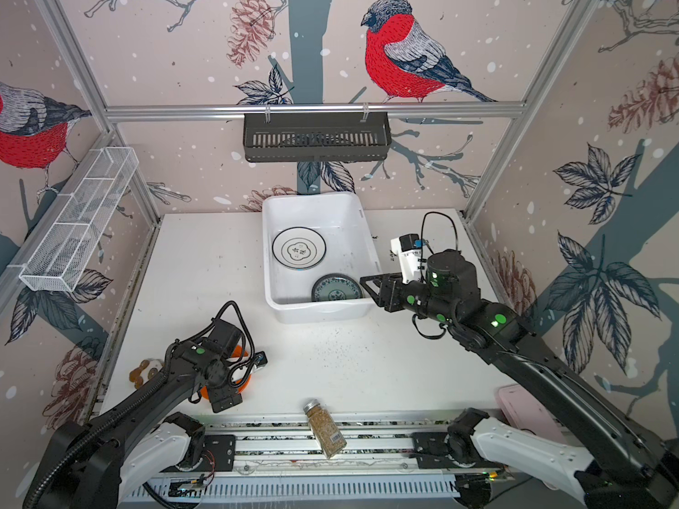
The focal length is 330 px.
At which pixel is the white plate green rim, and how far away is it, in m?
(295, 247), 1.111 m
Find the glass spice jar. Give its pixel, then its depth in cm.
(332, 441), 72.3 cm
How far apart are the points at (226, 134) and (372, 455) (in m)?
0.945
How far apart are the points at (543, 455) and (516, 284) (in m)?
0.610
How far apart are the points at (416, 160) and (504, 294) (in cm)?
52.0
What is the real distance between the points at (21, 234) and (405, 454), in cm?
97.7
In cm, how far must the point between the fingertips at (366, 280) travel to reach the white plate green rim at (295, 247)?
43.2
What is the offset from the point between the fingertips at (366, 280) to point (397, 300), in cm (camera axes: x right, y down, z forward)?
3.8, 2.8, -9.1
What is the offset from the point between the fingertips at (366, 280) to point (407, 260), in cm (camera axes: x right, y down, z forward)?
6.1, -4.7, -8.1
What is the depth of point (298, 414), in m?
0.806
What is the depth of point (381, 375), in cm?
87.1
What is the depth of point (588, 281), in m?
0.748
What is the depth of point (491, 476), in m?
0.713
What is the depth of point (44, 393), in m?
0.741
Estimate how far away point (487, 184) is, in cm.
114.6
